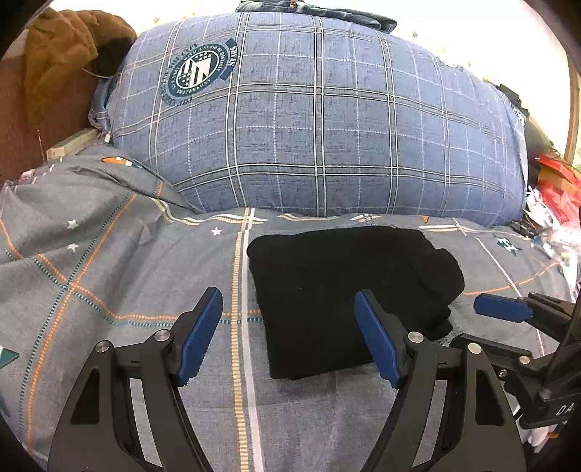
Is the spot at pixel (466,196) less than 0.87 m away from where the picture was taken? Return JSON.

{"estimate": true}

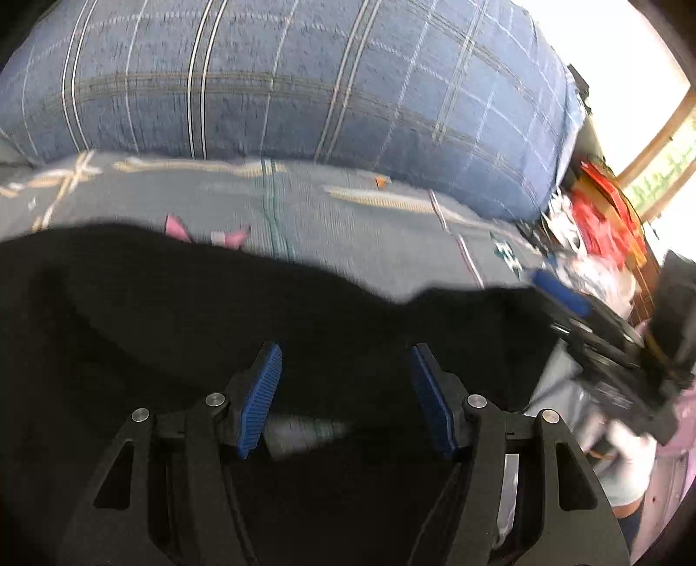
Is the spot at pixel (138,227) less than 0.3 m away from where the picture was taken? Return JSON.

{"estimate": true}

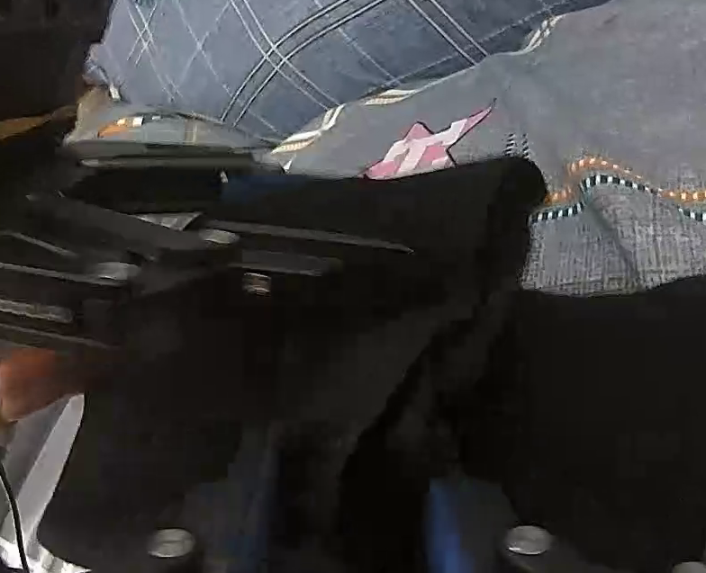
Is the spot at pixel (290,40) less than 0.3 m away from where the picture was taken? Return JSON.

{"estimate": false}

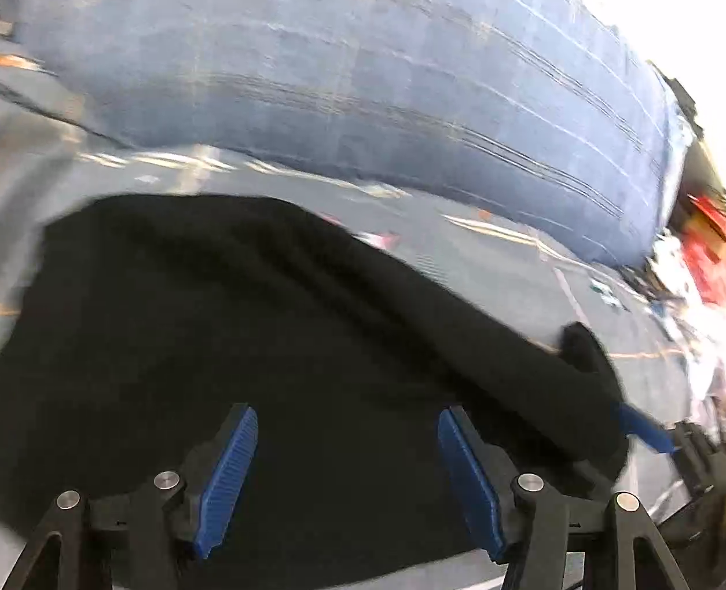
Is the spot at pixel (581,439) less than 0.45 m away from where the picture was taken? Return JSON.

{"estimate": true}

